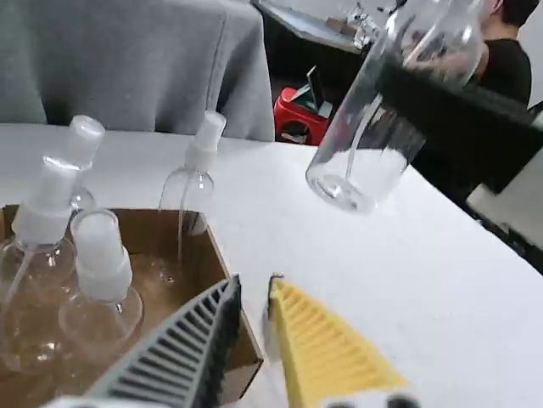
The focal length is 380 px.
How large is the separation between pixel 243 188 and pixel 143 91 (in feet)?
0.607

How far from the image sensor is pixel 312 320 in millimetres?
106

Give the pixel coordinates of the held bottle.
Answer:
(366, 140)

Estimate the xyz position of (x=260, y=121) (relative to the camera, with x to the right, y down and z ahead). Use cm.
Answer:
(-2.0, -13.6, 61.7)

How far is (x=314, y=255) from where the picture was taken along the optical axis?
0.424 m

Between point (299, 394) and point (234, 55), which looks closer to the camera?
point (299, 394)

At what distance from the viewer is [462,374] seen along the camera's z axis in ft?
1.173

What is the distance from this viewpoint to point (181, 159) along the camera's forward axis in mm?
502

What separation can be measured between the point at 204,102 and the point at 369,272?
336mm

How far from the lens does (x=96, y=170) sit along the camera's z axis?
43.5 centimetres

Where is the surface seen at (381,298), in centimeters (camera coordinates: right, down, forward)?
(11.5, 9.8, 40.6)

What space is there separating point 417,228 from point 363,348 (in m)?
0.472

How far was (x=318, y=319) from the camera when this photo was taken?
0.106 m

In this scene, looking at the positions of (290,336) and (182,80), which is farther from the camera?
(182,80)

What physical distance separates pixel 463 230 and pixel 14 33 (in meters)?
0.612

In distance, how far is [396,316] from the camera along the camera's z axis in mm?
393

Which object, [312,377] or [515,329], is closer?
[312,377]

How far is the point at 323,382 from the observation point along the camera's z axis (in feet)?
0.280
